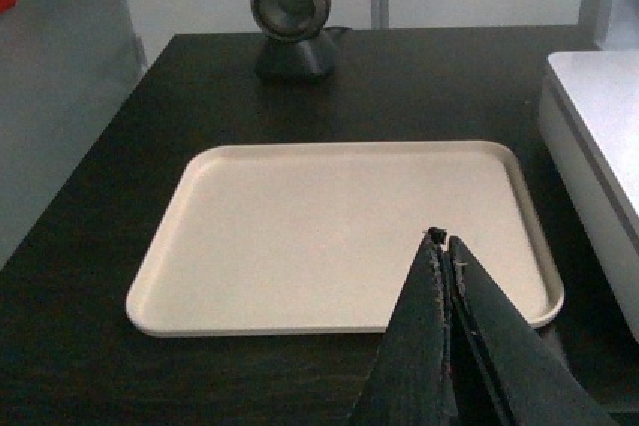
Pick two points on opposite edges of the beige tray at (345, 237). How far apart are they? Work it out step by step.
Physical size ≈ 30.2 cm
Edge pixels: (151, 243), (540, 232)
Size in pixels = √((540 − 151)² + (243 − 232)²) = 389 px
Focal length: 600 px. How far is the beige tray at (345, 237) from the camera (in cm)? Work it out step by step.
Distance from the camera = focal length × physical size / size in pixels = 600 × 30.2 / 389 = 46.6 cm
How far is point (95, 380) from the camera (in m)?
0.37
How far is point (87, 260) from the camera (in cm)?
46.1
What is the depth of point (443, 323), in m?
0.08
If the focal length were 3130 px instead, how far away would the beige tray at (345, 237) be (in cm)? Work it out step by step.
Distance from the camera = focal length × physical size / size in pixels = 3130 × 30.2 / 389 = 243.0 cm
